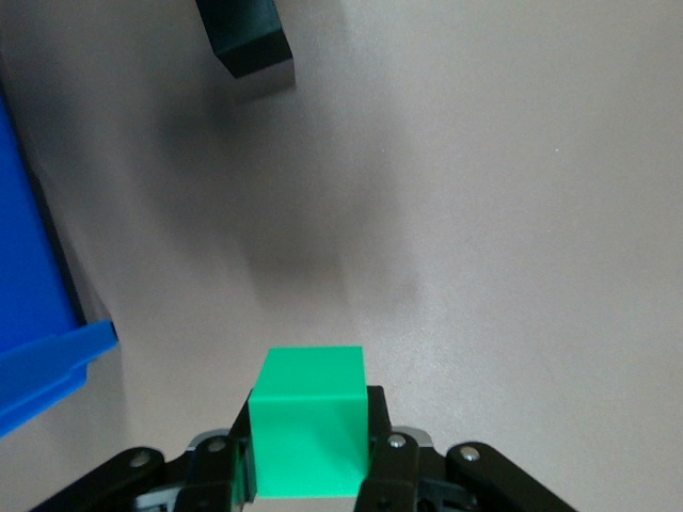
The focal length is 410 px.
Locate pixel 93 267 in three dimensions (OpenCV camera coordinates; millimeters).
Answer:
(-148, 6, 242)

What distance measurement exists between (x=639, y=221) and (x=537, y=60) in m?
0.106

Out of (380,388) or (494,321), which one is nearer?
(380,388)

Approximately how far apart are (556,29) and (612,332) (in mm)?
171

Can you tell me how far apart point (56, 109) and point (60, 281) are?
99 mm

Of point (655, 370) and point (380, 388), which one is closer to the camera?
point (380, 388)

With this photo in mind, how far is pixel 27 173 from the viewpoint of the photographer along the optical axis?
238mm

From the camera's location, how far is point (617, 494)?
24.2 cm

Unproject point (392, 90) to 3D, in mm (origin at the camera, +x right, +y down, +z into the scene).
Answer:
(26, -92, 227)

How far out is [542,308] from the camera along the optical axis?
23.4cm

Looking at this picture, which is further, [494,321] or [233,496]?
[494,321]

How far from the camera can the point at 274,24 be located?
0.193 metres

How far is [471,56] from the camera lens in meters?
0.224

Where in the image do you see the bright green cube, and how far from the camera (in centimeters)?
(311, 421), 12.0 centimeters

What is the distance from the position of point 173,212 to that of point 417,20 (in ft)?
0.569

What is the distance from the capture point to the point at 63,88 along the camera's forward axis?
0.768 ft

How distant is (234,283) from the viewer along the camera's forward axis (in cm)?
23.9

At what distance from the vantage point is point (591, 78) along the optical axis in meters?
0.222
